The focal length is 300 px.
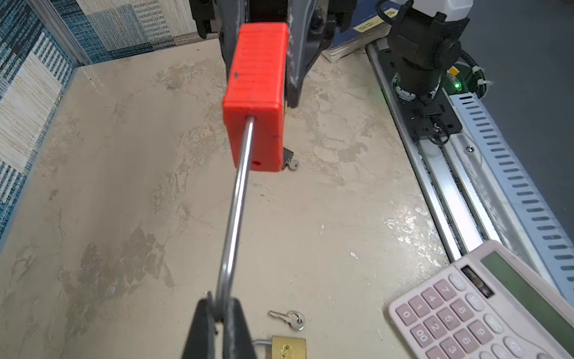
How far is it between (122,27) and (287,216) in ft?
2.111

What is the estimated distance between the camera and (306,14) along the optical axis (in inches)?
5.24

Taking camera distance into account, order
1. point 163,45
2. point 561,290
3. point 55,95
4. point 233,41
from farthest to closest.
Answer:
point 163,45, point 55,95, point 561,290, point 233,41

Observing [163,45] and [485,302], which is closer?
[485,302]

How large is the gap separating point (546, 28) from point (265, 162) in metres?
0.713

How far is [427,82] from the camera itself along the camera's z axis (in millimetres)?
516

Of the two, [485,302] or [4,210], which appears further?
[4,210]

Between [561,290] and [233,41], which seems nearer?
[233,41]

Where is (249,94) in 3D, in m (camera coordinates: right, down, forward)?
(-0.013, -0.027, 0.101)

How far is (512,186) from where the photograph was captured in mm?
483

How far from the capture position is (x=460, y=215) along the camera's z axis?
1.539ft

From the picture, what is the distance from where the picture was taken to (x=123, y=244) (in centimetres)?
46.6

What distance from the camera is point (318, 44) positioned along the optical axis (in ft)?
0.576

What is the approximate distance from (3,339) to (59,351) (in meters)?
0.104

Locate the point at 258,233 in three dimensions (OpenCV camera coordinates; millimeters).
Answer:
(-46, 73, 467)

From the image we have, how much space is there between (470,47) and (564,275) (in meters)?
0.371

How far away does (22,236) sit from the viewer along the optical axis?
482 millimetres

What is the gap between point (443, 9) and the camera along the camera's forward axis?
42.2cm

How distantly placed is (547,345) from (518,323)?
23 millimetres

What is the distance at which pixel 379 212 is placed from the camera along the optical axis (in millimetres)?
475

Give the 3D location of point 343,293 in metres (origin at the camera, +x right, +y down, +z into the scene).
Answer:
(0.065, 0.131, 0.427)

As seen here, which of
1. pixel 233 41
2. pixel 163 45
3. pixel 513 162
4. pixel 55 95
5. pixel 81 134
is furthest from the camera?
pixel 163 45

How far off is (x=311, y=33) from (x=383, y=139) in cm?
38.7
